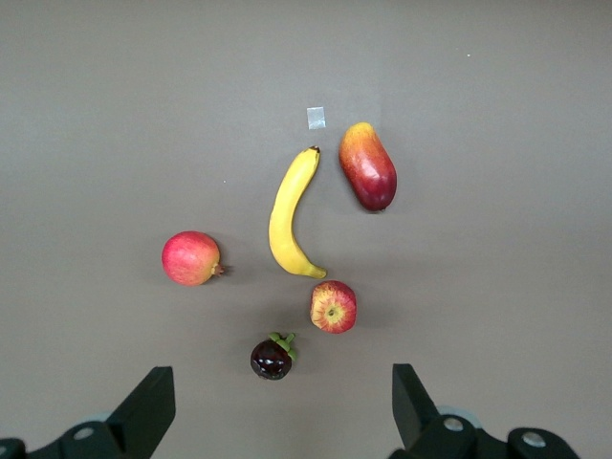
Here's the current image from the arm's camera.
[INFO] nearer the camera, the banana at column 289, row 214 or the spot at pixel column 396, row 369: the spot at pixel column 396, row 369
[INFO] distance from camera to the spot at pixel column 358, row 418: 59 cm
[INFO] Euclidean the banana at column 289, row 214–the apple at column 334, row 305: 14 cm
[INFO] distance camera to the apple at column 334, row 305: 51 cm
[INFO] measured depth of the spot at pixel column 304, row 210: 55 cm
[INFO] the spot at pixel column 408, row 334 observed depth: 57 cm
